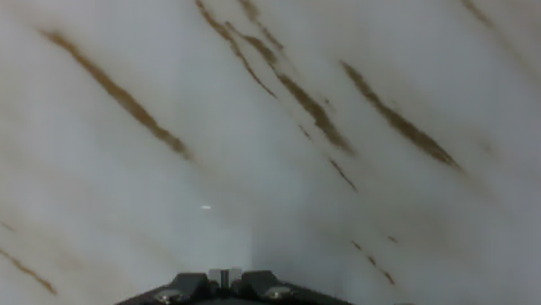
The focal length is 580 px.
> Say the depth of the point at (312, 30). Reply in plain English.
The point at (312, 30) sits about 266 mm away.
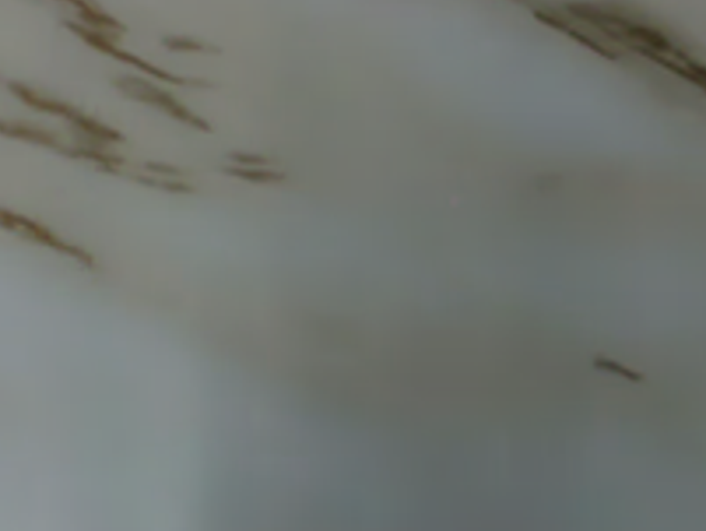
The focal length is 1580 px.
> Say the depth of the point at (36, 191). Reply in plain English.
The point at (36, 191) sits about 270 mm away.
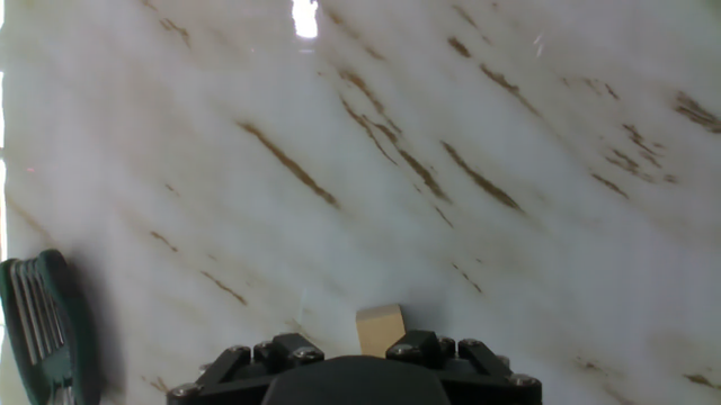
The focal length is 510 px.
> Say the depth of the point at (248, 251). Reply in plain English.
The point at (248, 251) sits about 350 mm away.
